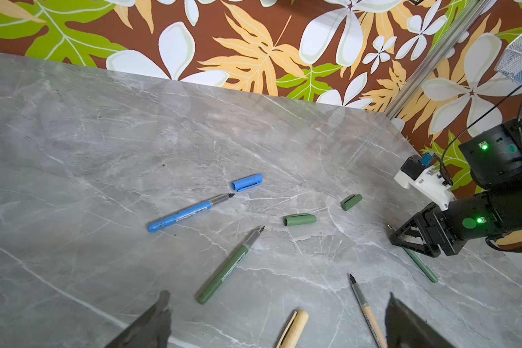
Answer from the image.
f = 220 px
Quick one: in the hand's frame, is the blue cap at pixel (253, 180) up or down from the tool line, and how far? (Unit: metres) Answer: 0.062 m down
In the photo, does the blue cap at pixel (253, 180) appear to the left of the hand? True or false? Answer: true
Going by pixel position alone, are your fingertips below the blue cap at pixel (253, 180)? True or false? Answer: true
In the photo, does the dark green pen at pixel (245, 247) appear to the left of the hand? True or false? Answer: true
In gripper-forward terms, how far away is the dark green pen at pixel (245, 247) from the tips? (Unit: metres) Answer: about 0.161 m
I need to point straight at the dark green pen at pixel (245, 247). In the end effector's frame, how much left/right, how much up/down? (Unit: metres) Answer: 0.042 m left, 0.105 m down
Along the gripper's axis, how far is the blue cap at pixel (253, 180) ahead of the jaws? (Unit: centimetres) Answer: about 26.6 cm
